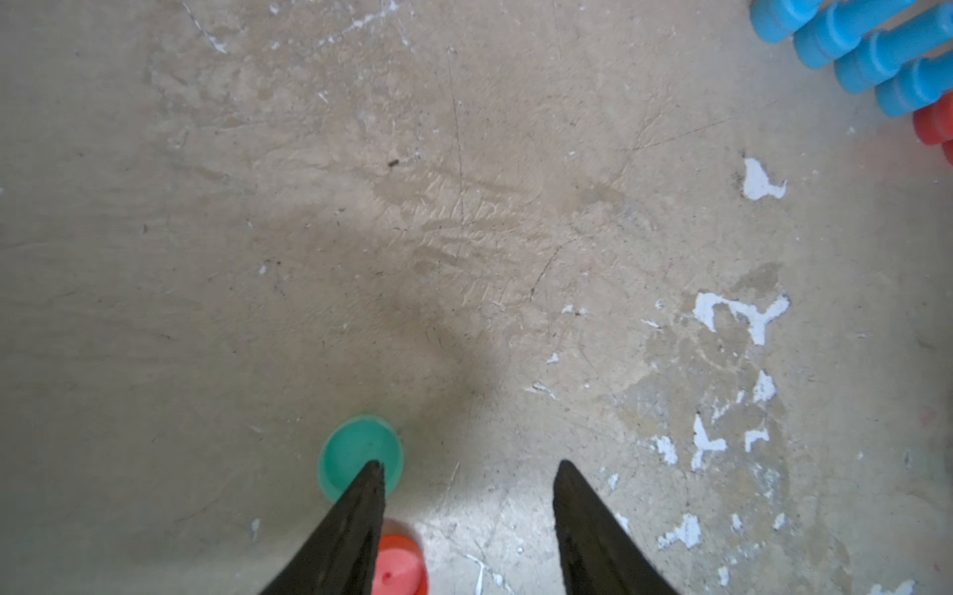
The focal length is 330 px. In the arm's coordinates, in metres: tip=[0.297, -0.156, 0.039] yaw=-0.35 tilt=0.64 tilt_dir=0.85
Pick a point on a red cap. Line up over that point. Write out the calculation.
Red cap: pixel (398, 568)
Where the gripper would land: (452, 449)
Gap right in the picture ≈ -0.018 m
Gap up in the picture ≈ -0.034 m
Picture right, in the arm's axes = (cos(yaw), sin(yaw)) = (cos(-0.35), sin(-0.35)) = (0.939, -0.343)
Picture up, in the arm's axes = (-sin(yaw), cos(yaw)) = (0.343, 0.939)
Move = gap right × picture right + gap up × picture up = -0.018 × (0.939, -0.343) + (-0.034) × (0.343, 0.939) = (-0.029, -0.026) m
Target = tip + move = (0.297, -0.156) + (-0.029, -0.026) = (0.268, -0.182) m
Length of the move = √((-0.029)² + (-0.026)²) = 0.039 m
Lined up before the move (within 0.02 m)? 0.039 ≥ 0.02, so no
